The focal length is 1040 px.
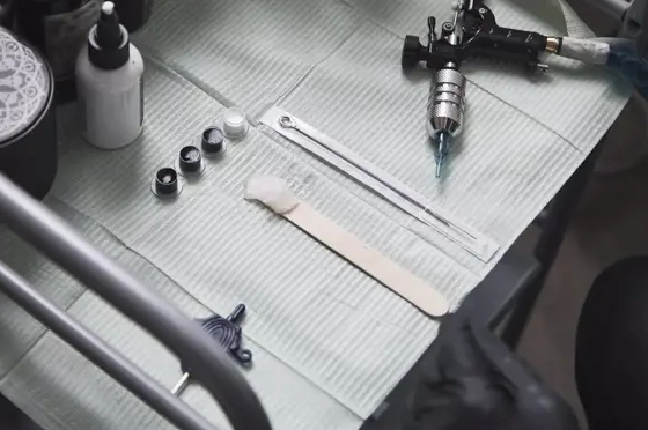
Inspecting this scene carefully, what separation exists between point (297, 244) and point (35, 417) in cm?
23

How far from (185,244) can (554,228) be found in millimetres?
425

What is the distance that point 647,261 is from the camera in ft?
2.84

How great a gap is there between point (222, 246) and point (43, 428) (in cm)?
18

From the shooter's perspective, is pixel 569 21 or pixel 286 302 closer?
pixel 286 302

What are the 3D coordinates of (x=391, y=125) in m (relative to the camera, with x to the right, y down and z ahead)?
(0.06, -0.07, 0.86)

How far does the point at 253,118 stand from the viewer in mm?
847

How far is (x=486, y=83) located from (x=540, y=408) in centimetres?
29

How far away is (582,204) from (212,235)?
0.84 metres

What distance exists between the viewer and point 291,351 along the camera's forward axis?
0.74 meters

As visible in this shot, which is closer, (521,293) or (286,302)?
(286,302)

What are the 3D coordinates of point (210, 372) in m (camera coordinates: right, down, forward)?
(-0.06, 0.08, 0.52)

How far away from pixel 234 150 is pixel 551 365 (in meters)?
0.71

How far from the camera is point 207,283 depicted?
76cm

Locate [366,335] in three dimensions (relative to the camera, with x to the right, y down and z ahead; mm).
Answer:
(30, 87, 751)

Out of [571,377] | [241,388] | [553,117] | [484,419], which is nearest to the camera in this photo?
[241,388]

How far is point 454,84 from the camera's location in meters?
0.86

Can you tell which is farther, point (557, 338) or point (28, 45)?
point (557, 338)

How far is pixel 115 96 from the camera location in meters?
0.77

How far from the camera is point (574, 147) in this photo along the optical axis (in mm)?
868

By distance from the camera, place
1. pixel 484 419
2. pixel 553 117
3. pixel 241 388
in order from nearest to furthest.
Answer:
pixel 241 388 < pixel 484 419 < pixel 553 117

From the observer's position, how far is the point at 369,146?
846 millimetres

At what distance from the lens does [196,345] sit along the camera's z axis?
52cm
